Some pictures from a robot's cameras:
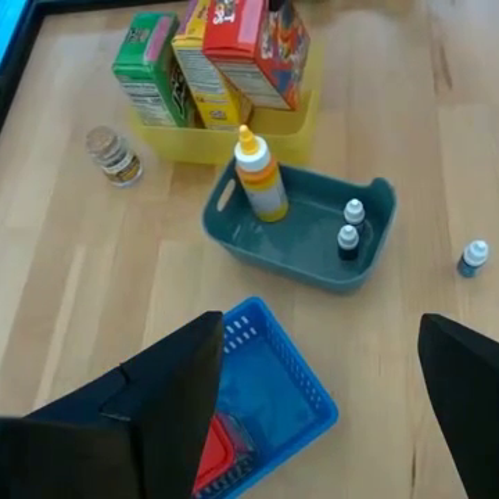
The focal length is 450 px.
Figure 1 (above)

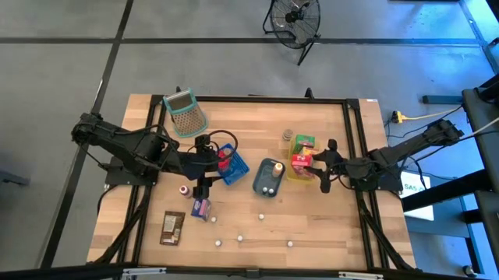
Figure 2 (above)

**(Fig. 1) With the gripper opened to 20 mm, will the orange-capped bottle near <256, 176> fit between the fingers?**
no

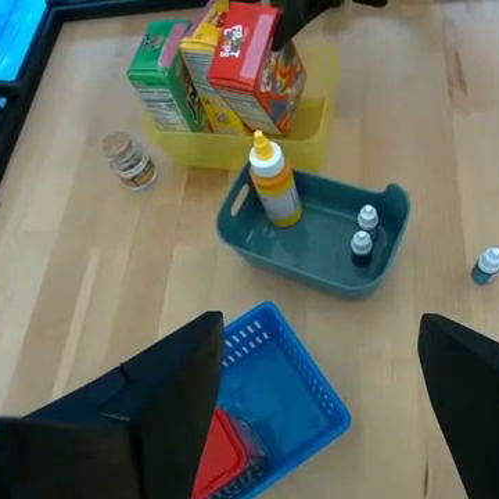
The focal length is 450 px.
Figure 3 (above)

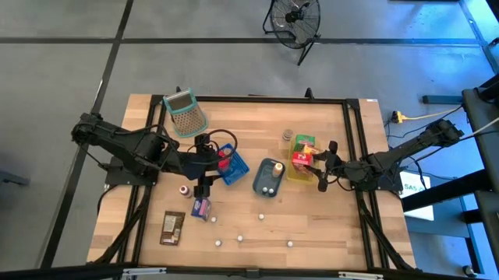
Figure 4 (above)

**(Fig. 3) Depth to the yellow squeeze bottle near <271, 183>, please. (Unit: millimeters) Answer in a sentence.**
The z-distance from the camera to the yellow squeeze bottle near <271, 183> is 380 mm.

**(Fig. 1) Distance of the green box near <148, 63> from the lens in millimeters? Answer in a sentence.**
The distance from the camera to the green box near <148, 63> is 388 mm.

